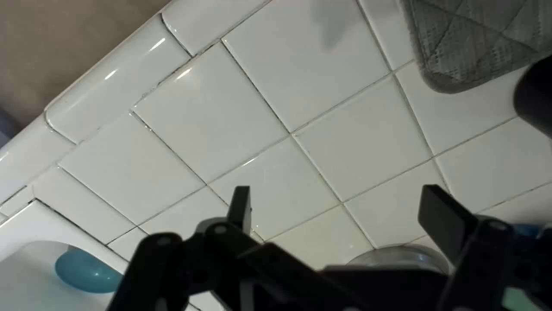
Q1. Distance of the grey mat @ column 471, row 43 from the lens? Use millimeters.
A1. 261 millimeters, roughly.

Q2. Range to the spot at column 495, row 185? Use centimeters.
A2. I'd say 35.9 centimeters.

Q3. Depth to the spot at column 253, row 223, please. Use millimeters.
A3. Approximately 387 millimeters.

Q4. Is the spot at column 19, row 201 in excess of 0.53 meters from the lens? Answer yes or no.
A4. No

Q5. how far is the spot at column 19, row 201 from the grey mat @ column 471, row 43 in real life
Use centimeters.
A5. I get 48.6 centimeters.

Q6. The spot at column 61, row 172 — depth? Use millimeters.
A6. I'd estimate 337 millimeters.

